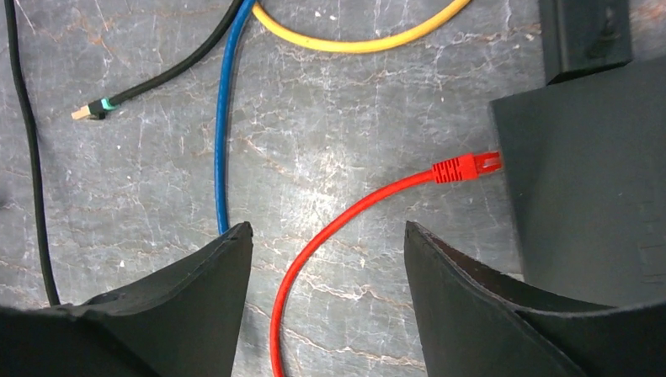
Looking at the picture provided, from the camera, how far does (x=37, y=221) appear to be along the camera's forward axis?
0.303 m

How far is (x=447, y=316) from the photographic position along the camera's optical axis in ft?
0.309

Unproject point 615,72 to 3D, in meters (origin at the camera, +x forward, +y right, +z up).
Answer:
(0.151, 0.118, 0.049)

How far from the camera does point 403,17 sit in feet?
0.672

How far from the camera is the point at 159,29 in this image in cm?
26.6

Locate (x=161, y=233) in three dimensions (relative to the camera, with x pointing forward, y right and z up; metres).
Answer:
(0.282, -0.134, -0.035)

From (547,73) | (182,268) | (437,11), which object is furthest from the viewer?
(437,11)

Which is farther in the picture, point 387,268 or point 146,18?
point 146,18

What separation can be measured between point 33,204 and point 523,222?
0.405 m

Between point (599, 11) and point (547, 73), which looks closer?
point (599, 11)

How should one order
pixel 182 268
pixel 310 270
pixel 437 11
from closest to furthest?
pixel 182 268
pixel 437 11
pixel 310 270

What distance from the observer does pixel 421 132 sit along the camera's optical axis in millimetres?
206

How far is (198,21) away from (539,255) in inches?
10.10

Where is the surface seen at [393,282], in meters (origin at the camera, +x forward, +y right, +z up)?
(0.219, 0.036, -0.057)

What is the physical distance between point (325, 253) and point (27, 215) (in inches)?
11.99

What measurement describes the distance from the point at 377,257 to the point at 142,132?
0.203 metres

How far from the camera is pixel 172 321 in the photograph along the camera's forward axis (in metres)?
0.074

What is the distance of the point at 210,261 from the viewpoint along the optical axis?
10.0 cm

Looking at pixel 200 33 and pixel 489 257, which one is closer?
pixel 489 257

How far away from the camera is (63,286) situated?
0.329 m

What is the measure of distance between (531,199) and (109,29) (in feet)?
1.055

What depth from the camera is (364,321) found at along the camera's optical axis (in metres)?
0.228

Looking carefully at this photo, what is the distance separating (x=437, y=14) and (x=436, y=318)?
0.161m
